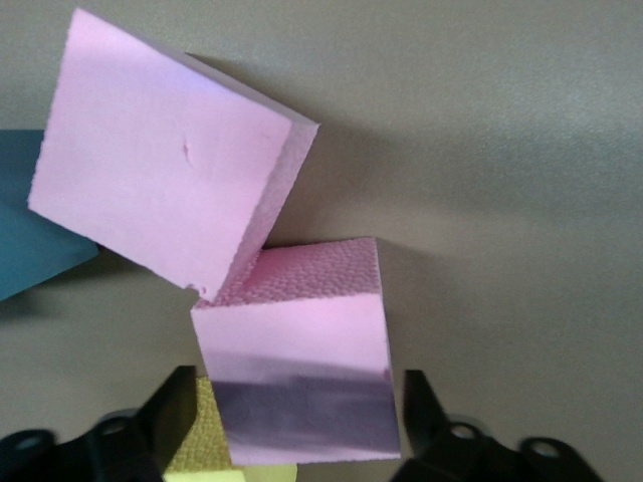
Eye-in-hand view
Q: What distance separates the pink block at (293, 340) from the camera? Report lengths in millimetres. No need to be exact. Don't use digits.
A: one hundred twenty-one millimetres
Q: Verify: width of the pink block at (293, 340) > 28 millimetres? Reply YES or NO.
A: YES
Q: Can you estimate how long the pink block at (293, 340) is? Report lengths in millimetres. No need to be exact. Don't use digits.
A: eighty-three millimetres
